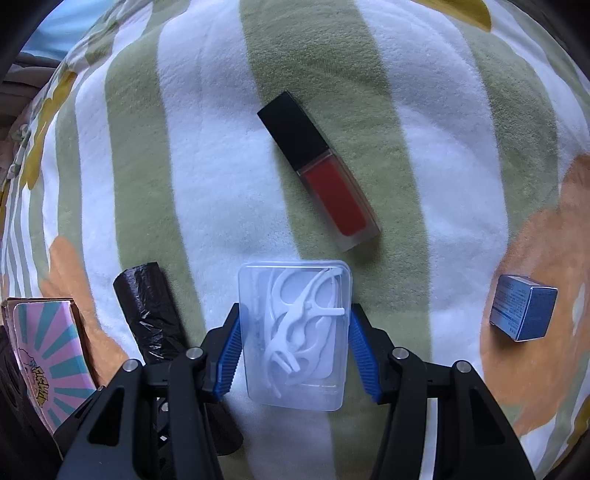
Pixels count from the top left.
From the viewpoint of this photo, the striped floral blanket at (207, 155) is 4.7 in away.
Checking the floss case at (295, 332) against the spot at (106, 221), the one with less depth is the floss case at (295, 332).
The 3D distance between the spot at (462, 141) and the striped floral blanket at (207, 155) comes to 6.0 in.
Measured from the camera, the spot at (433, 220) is 4.1 in away.
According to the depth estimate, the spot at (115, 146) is 5.1 in from the camera.
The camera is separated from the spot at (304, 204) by 4.6 in.
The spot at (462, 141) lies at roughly 3.5 in from the camera.
